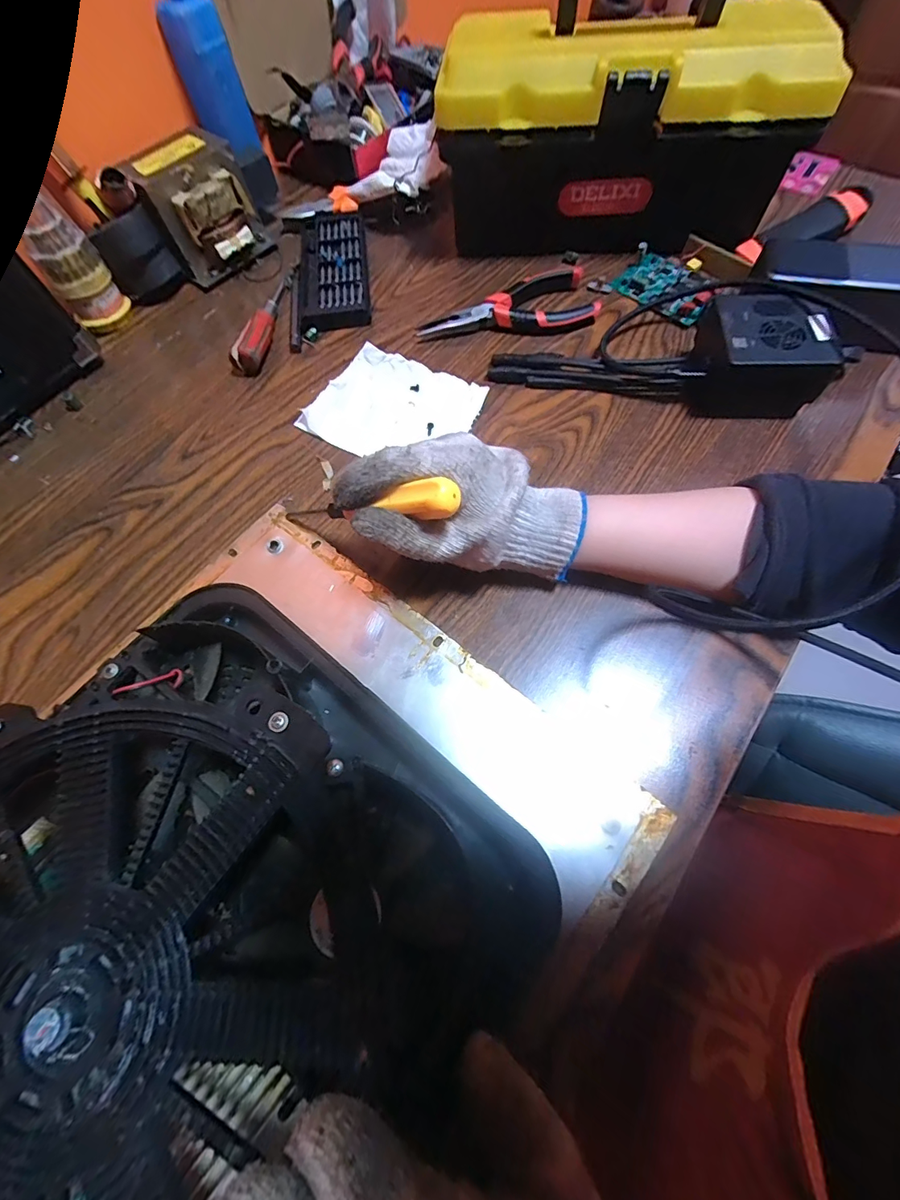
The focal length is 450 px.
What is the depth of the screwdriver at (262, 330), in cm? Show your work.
Edge pixels: (291, 269), (244, 376)
True size parallel to the image plane ~ 10.8 cm
Size in the image = sqrt((291 - 244)**2 + (376 - 269)**2) = 117 px
Depth = focal length * true size / size in the image = 450 * 10.8 / 117 = 41.5 cm
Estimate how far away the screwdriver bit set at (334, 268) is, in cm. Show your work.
Edge pixels: (328, 213), (335, 331)
True size parallel to the image plane ~ 11.5 cm
Size in the image = sqrt((335 - 328)**2 + (331 - 213)**2) = 118 px
Depth = focal length * true size / size in the image = 450 * 11.5 / 118 = 43.9 cm
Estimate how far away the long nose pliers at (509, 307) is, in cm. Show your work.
Edge pixels: (417, 337), (582, 279)
True size parallel to the image plane ~ 15.7 cm
Size in the image = sqrt((582 - 417)**2 + (337 - 279)**2) = 175 px
Depth = focal length * true size / size in the image = 450 * 15.7 / 175 = 40.4 cm
